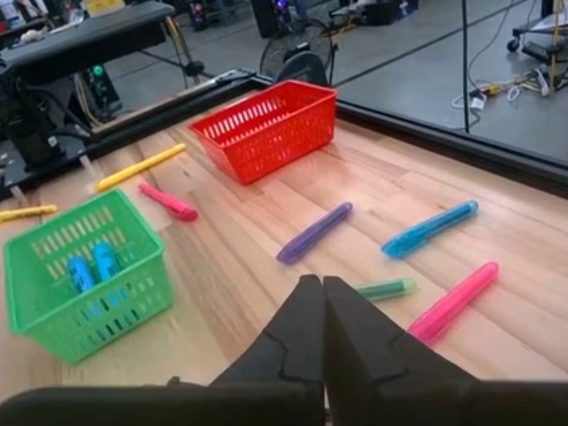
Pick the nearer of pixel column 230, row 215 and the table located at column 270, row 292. table located at column 270, row 292
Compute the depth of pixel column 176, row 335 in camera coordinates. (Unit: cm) 32
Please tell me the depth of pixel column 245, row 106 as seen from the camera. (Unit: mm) 550
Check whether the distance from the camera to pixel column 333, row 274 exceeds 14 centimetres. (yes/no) yes
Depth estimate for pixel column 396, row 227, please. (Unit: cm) 36
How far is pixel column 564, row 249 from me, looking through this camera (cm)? 29
